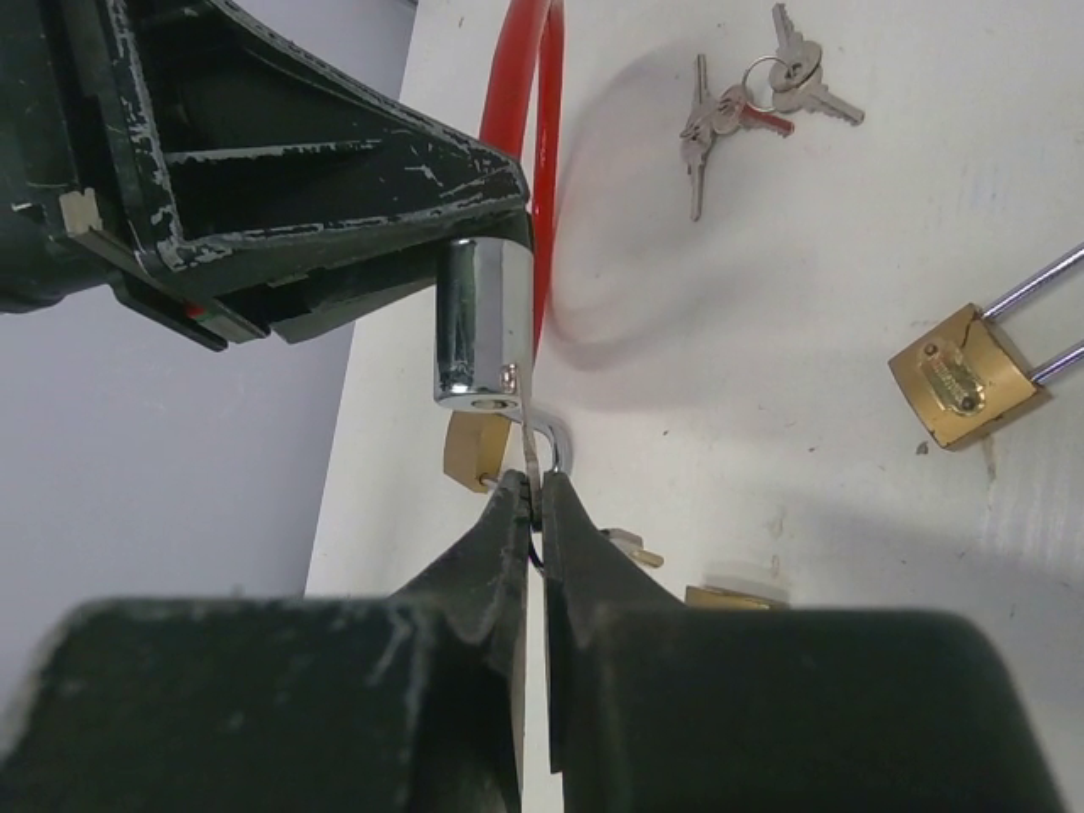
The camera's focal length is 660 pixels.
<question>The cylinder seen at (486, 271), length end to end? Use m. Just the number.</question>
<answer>0.043</answer>
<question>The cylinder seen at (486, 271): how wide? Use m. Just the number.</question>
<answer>0.024</answer>
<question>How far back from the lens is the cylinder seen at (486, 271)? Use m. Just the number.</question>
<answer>0.164</answer>
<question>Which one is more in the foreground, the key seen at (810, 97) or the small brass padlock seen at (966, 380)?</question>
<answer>small brass padlock</answer>
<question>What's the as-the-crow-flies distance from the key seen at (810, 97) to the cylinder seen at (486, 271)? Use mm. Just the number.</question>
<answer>153</answer>
